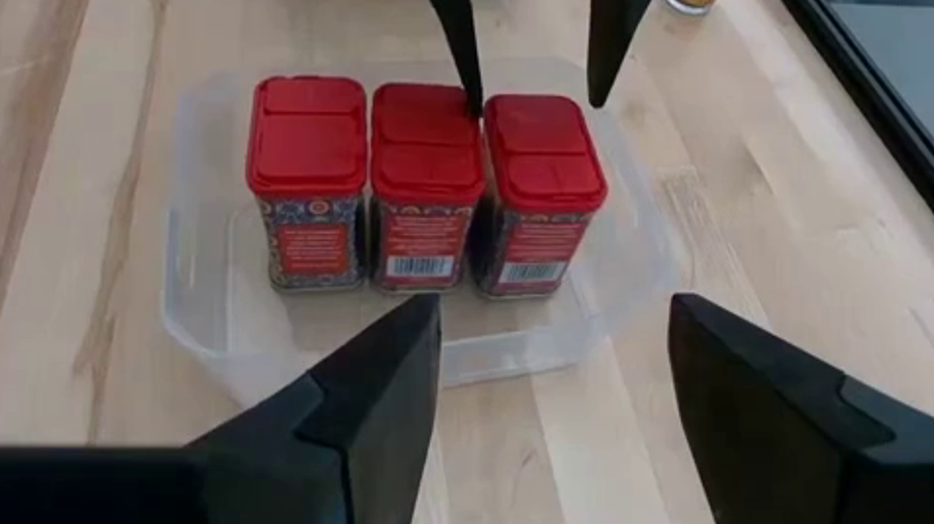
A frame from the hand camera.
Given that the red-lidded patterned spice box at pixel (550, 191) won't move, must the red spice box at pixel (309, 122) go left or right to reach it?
Right

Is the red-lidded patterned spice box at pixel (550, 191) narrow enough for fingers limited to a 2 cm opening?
No

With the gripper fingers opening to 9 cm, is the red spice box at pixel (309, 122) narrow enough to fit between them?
Yes

